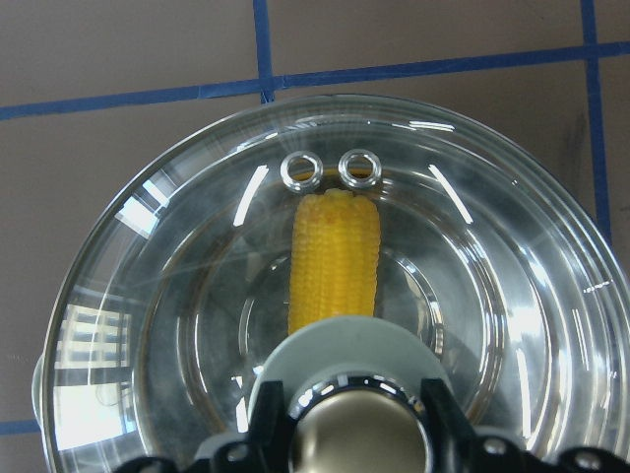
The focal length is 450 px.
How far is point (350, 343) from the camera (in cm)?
15.8
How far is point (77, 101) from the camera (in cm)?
33.5
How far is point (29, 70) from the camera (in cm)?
33.5
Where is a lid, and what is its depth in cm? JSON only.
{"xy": [458, 281], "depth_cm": 26.3}
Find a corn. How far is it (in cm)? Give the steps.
Pixel: (336, 227)
Edge pixels: (292, 260), (376, 265)
Span in pixels = √((376 − 292)² + (265 − 260)²) = 84 px
Actual span ≈ 4.7 cm
Distance from the camera = focal length × actual span ÷ span in pixels = 450 × 4.7 ÷ 84 = 25.2 cm
